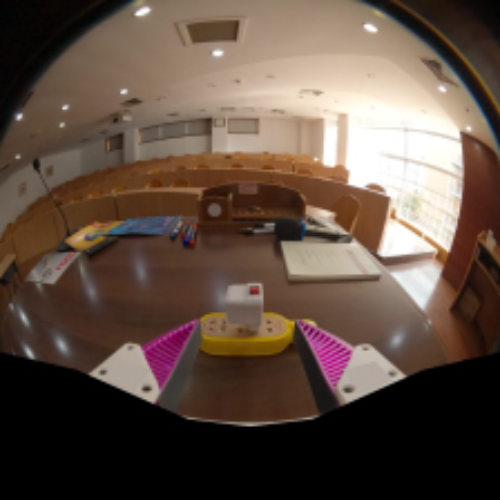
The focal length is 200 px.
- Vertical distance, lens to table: 10.2 inches
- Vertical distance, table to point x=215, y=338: 1.4 inches
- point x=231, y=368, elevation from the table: 0.0 inches
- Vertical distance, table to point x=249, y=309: 3.4 inches
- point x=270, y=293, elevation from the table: 0.0 inches
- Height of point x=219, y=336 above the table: 1.4 inches
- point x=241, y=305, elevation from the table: 3.6 inches
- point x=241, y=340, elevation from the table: 1.4 inches
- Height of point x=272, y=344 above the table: 1.0 inches
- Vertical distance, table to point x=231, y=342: 1.2 inches
